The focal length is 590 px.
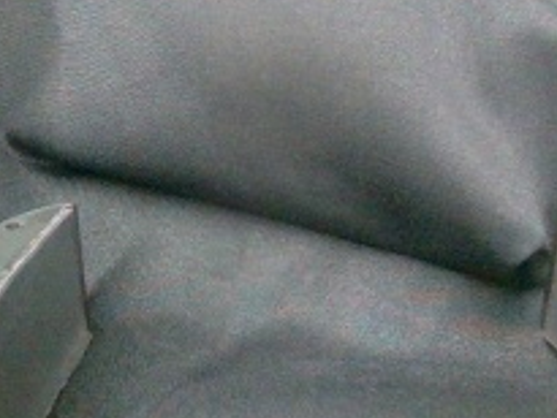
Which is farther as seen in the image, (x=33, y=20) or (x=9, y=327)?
(x=33, y=20)

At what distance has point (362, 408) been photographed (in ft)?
0.316

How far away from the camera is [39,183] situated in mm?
120

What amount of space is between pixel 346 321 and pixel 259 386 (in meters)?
0.020

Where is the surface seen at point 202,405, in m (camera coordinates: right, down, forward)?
(-0.013, 0.032, 0.097)

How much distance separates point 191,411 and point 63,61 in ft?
0.225

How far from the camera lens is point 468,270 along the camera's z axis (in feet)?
0.365

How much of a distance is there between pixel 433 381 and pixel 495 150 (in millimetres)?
41

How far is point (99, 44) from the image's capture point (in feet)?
0.360

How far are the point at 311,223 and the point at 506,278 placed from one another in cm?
3.8

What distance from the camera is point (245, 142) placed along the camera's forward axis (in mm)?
109

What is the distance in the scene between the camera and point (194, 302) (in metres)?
0.110

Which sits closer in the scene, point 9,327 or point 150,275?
point 9,327

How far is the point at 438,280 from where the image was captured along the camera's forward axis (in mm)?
114

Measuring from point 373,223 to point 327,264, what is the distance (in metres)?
0.012

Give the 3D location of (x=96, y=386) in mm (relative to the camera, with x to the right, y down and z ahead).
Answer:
(-31, 30, 98)

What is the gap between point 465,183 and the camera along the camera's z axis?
3.96 inches

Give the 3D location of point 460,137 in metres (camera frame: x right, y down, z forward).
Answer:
(0.031, -0.012, 0.101)

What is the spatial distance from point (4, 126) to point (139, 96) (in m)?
0.033

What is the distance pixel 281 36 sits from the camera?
0.336ft
